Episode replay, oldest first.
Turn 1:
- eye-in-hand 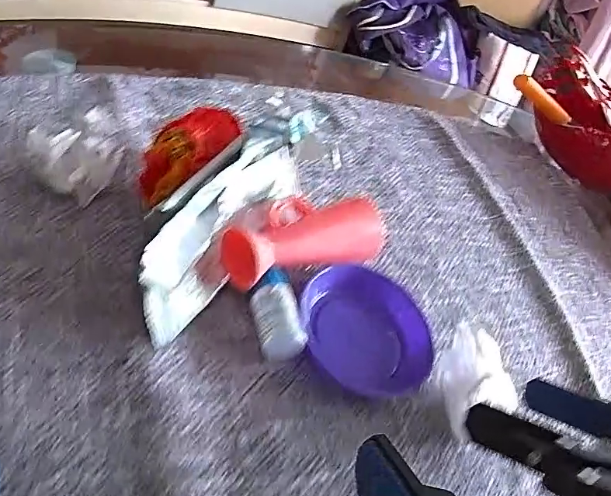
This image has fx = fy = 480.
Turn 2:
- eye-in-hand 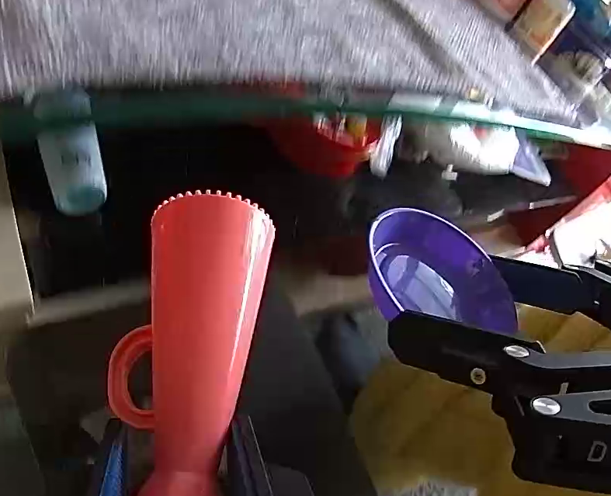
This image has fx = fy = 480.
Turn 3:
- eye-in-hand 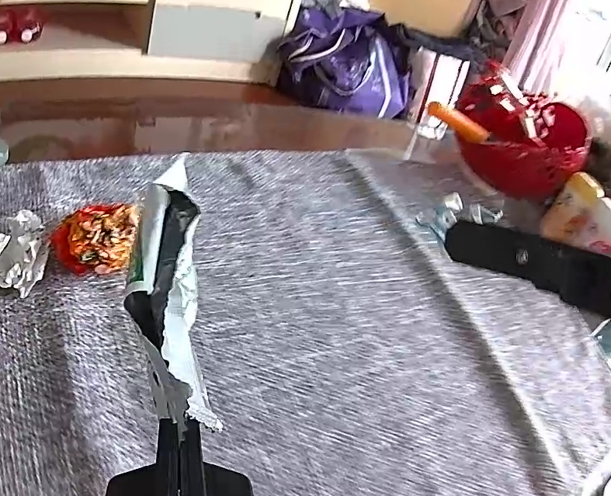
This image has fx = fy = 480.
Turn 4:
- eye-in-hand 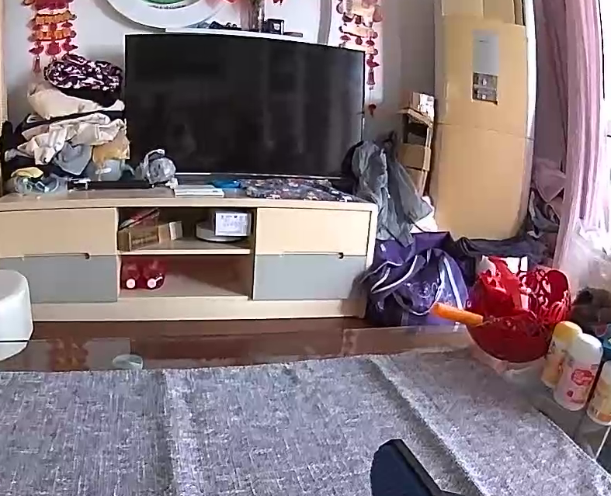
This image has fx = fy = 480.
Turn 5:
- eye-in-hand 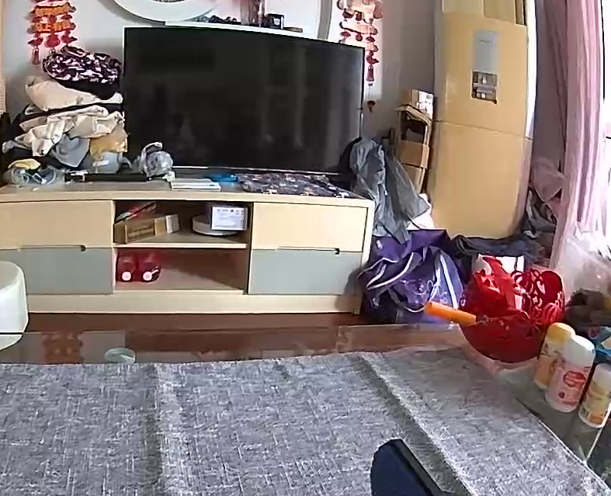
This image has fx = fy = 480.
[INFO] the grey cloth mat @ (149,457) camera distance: 16.9 in.
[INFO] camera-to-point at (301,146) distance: 84.6 in.
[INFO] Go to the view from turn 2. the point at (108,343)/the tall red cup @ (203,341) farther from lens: The point at (108,343).
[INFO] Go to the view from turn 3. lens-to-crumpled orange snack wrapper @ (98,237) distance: 10.4 in.
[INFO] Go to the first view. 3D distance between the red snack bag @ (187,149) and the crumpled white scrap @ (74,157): 2.4 in.
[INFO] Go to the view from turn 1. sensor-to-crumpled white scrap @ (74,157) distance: 8.8 in.
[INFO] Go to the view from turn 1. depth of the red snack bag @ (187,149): 8.9 in.
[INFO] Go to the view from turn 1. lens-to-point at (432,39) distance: 59.2 in.
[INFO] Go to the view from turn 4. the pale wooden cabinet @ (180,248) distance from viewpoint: 68.7 in.
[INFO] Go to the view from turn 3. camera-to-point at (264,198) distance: 16.1 in.
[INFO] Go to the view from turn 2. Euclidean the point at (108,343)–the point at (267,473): 7.8 in.
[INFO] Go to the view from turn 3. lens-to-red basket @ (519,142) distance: 22.8 in.
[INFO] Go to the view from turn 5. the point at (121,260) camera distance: 68.4 in.
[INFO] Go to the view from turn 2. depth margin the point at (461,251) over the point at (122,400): 3.8 in.
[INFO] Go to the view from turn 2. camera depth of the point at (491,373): 5.0 in.
